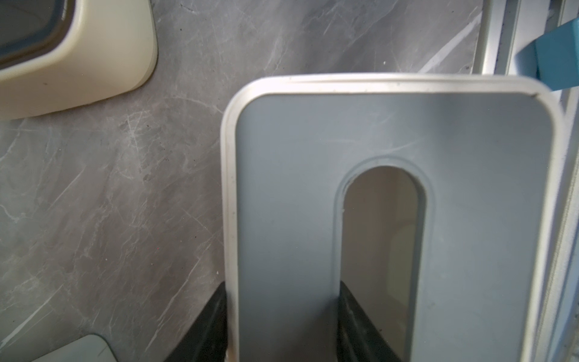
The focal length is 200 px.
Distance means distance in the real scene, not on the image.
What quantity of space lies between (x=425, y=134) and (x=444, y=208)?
0.090 ft

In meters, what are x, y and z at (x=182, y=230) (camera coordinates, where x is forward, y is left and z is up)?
(0.199, 0.099, -0.049)

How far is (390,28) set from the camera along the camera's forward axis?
0.163m

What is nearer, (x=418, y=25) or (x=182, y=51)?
(x=418, y=25)

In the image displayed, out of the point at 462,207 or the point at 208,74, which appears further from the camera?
the point at 208,74

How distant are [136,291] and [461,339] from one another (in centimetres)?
26.5

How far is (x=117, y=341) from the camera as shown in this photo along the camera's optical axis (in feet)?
0.723

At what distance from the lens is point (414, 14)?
0.160 meters

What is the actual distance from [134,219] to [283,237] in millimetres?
196

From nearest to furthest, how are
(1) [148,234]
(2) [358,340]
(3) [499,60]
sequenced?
1. (2) [358,340]
2. (3) [499,60]
3. (1) [148,234]

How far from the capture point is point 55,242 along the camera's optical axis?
0.217 metres

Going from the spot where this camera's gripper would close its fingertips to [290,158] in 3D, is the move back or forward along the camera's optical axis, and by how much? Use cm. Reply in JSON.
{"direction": "back", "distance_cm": 2.0}

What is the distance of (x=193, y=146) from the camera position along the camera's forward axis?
18.9 cm

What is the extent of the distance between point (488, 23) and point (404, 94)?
0.532ft

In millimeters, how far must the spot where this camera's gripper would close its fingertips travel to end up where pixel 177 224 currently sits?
146

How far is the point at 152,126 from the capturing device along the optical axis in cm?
19.2

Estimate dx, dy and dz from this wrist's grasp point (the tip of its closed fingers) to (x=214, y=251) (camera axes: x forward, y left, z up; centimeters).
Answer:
(10.2, 6.7, -1.6)

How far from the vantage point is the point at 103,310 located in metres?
0.218

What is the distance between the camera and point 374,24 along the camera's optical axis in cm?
16.4

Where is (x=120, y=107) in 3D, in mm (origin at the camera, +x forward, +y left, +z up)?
(193, 155, 63)

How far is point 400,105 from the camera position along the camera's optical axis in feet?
0.243

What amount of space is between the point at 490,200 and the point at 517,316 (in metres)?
0.047

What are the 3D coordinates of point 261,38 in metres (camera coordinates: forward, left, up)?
(0.174, 0.019, 0.112)

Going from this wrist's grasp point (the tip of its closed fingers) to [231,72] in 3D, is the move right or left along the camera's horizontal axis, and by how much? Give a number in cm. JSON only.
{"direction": "left", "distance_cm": 4.6}

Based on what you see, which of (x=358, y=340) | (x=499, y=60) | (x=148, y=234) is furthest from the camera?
(x=148, y=234)

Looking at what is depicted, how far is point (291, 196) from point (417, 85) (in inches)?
2.33

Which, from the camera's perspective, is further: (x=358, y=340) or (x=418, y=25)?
(x=418, y=25)
